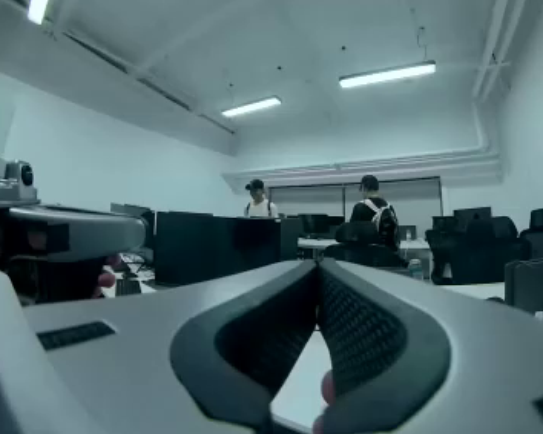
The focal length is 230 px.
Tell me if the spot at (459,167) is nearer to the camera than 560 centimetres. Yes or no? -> yes
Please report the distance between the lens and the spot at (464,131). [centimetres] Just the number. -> 258.7
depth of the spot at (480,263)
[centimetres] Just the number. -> 120.4
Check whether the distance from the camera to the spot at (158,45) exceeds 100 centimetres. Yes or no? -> yes
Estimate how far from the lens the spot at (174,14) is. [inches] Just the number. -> 86.0
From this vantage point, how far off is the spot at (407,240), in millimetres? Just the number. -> 3316
